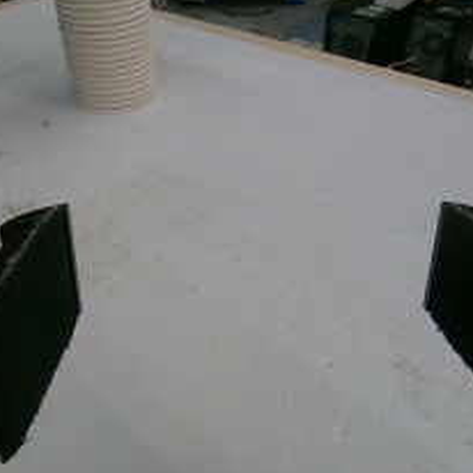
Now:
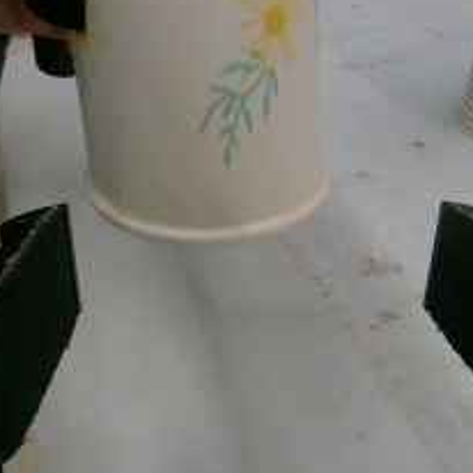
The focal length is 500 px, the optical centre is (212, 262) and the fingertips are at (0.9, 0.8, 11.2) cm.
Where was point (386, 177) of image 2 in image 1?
[20, 150]
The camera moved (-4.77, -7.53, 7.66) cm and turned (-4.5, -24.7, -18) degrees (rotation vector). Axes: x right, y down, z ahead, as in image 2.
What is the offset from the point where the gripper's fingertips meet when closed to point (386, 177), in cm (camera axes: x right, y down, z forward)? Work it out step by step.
In image 1: (20, 150)
Lens distortion: small
With the camera's turn undone = (20, 150) rotated by (4.5, 24.7, 18) degrees = (287, 95)
Disparity in x = 287 - 386 = -99 px
Pixels from centre = 287 - 212 = 75 px
Depth = (focal length * move right - pixels from centre * move ahead) / disparity = (500 * (-4.77) - 75 * 7.66) / (-99) = (-2385 - 574.5) / (-99) = -2959.5 / (-99) = 29.9 cm
Right of the camera = (x - centre x) * depth / focal length = (386 - 212) * 29.9 / 500 = 10.4 cm
Down from the camera = (y - centre y) * depth / focal length = (177 - 262) * 29.9 / 500 = -5.1 cm
Offset = (right, down, depth) - fingertips = (10.4, -5.1, 29.9) - (0.9, 0.8, 11.2) = (9.5, -5.9, 18.7) cm
Between the fingers? no
